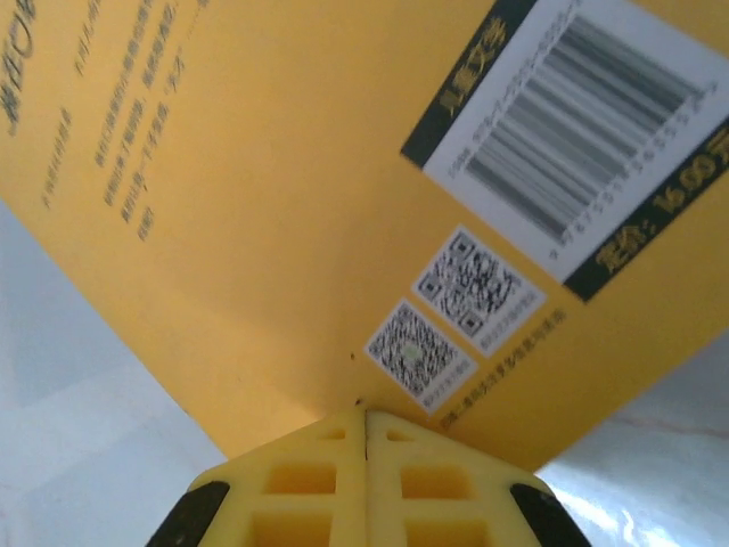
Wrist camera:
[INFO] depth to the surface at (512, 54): 64 mm.
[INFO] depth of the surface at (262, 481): 65 mm.
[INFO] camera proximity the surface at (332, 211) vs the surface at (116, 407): The surface at (332, 211).
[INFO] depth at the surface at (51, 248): 131 mm.
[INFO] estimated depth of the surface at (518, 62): 64 mm.
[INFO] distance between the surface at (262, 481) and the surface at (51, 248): 108 mm.
